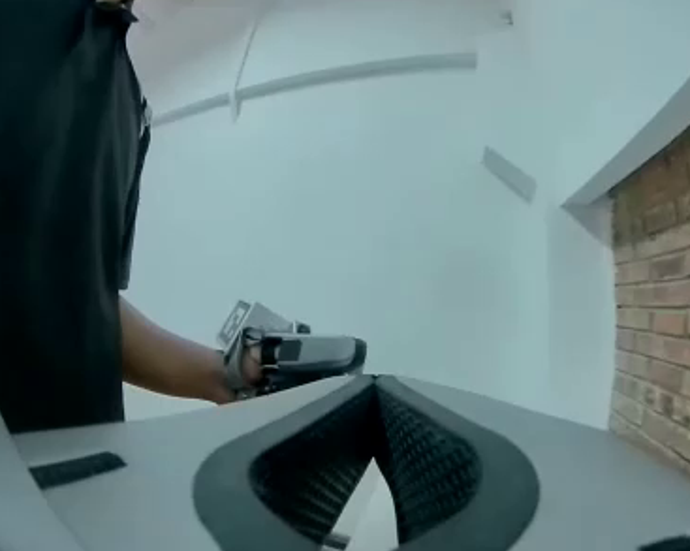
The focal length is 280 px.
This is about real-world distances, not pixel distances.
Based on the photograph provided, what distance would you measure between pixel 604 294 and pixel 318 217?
1029 mm

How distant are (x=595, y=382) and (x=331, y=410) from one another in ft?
2.984

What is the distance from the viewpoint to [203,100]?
1.465 m

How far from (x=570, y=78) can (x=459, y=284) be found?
27.99 inches

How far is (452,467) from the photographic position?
0.223 ft

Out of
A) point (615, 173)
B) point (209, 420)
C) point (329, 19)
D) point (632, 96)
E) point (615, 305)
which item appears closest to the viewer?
point (209, 420)

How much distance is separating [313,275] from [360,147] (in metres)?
0.557

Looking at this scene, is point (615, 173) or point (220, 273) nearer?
point (615, 173)

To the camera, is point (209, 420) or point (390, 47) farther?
point (390, 47)

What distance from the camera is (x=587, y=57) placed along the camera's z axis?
387mm

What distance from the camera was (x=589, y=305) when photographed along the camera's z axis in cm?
63.7

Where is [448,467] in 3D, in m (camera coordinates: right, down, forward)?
(0.027, 0.054, 0.070)

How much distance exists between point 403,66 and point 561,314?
1.196 metres

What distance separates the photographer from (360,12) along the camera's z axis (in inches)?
44.93

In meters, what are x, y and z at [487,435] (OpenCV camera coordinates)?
(0.037, 0.044, 0.066)

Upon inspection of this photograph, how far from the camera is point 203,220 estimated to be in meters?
1.373

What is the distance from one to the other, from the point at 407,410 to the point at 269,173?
131.8cm

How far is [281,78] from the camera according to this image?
1260 millimetres

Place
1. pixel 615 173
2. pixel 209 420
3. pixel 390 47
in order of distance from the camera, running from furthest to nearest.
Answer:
pixel 390 47, pixel 615 173, pixel 209 420

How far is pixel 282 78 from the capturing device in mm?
1254

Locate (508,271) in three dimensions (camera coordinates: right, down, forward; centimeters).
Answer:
(54.2, -0.4, 85.5)

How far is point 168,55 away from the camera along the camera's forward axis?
5.786ft

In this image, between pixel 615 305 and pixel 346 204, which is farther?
pixel 346 204
